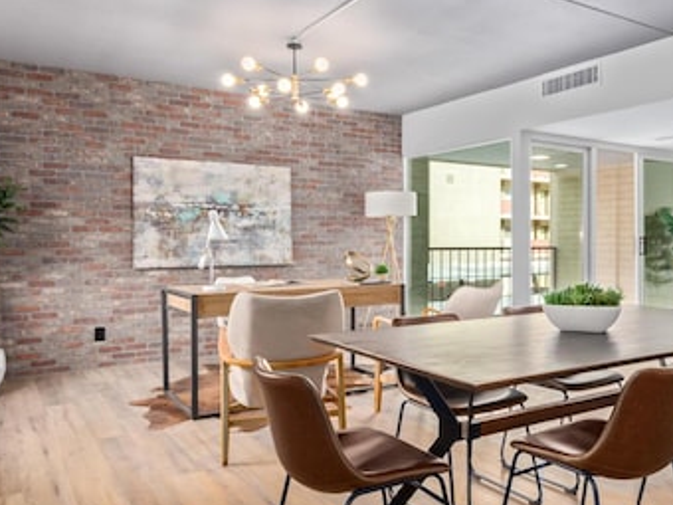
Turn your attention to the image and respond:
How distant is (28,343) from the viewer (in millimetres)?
5722

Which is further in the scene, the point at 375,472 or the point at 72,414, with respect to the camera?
the point at 72,414

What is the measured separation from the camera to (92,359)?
19.5 feet

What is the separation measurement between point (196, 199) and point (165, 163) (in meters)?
0.43

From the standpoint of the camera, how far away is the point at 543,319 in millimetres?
3040

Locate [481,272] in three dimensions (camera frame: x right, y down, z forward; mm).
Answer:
(1584, 212, 6908)

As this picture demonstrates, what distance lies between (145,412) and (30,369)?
180cm

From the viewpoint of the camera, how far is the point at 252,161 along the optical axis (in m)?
6.56

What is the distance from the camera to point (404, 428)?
3.88 m

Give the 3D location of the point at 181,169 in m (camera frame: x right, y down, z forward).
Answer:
(-1.40, -0.78, 6.22)

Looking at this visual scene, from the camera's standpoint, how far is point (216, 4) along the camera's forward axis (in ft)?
13.3

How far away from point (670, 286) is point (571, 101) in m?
2.90

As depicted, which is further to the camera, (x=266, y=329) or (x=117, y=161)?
(x=117, y=161)

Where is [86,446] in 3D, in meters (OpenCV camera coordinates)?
(-1.34, 1.05, 3.80)

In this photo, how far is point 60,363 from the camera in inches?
230

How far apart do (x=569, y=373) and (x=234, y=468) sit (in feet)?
6.58

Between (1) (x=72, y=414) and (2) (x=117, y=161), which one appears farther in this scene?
(2) (x=117, y=161)

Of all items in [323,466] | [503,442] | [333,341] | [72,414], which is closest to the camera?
[323,466]

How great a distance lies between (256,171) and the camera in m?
6.54

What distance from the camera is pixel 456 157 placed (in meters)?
6.80

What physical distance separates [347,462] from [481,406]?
0.98 metres

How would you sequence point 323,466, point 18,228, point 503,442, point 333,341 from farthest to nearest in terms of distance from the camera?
point 18,228 > point 503,442 > point 333,341 > point 323,466

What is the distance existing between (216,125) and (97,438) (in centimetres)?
335
